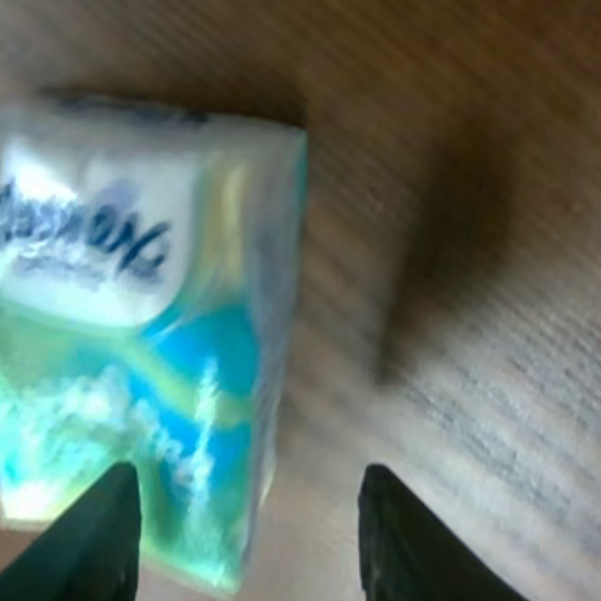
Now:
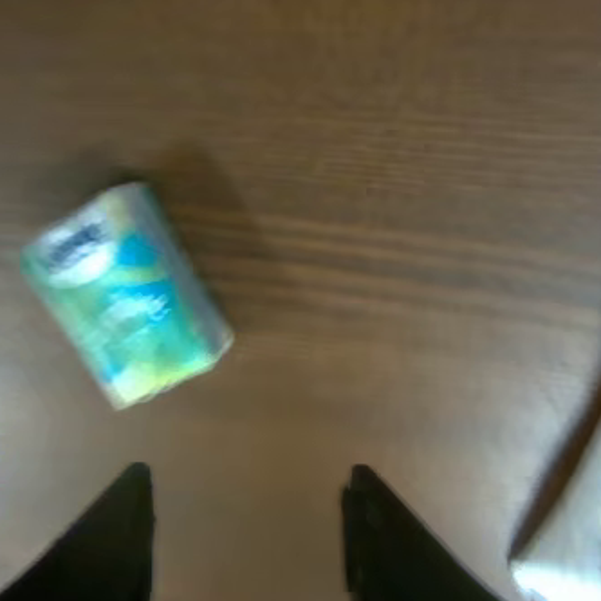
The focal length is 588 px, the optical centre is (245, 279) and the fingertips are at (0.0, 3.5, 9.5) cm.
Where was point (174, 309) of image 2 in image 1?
[223, 491]
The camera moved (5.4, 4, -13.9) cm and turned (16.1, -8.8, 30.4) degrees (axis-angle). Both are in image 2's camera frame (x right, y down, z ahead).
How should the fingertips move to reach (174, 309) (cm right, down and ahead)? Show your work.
Match in image 1: (223, 491)
Lens distortion: small
Without the rotation = (223, 491) rotated by (-16.1, 8.8, -30.4) degrees = (493, 656)
Shift in y = 656 - 309 = 347 px
Pixels from centre = 656 - 279 = 377 px
Depth = (focal length * move down - pixels from centre * move ahead) / shift = (588 * 4 - 377 * (-13.9)) / 347 = (2352 - (-5240.3)) / 347 = 7592.3 / 347 = 21.9 cm
Right of the camera = (x - centre x) * depth / focal length = (174 - 245) * 21.9 / 588 = -2.6 cm
Down from the camera = (y - centre y) * depth / focal length = (309 - 279) * 21.9 / 588 = 1.1 cm
Offset = (right, down, depth) - fingertips = (-2.6, 1.1, 21.9) - (0.0, 3.5, 9.5) = (-2.6, -2.4, 12.4) cm
Would closing now pinch that exact spot? no
